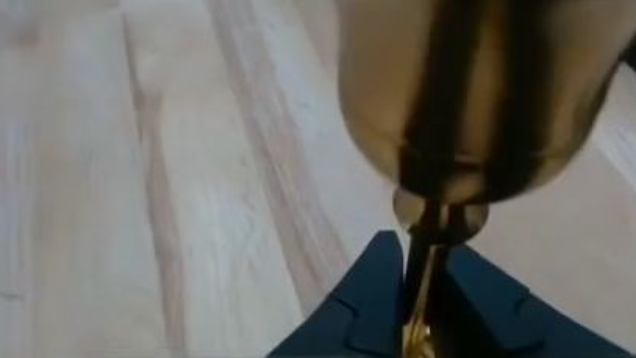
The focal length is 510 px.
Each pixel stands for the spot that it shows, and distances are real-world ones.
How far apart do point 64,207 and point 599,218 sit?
0.714 feet

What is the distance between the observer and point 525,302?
7.0 cm

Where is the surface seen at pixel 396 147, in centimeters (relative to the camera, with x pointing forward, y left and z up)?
(6.4, -1.0, 0.4)

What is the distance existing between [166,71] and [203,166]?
0.229ft

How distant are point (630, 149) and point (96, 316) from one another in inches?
8.74

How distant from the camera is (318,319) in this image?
0.225 ft

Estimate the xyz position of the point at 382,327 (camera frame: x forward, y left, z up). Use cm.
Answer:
(6.5, -0.8, -1.9)

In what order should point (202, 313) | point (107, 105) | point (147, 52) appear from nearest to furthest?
point (202, 313) < point (107, 105) < point (147, 52)

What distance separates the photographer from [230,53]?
267 millimetres

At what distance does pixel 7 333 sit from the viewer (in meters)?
0.19

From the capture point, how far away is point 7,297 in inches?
7.90

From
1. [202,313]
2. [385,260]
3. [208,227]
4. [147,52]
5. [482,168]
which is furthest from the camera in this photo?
[147,52]

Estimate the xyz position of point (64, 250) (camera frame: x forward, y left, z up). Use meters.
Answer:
(0.209, 0.100, -0.028)

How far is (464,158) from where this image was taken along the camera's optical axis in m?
0.06

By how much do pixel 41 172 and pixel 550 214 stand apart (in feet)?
0.72

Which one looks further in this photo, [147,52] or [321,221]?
[147,52]

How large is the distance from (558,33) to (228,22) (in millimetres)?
260

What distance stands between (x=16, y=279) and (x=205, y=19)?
0.528ft

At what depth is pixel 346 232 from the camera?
0.20 meters

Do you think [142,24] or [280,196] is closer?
[280,196]

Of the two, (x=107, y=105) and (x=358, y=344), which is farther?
(x=107, y=105)

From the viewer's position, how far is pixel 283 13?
28.2 centimetres

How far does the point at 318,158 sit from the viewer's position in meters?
0.22
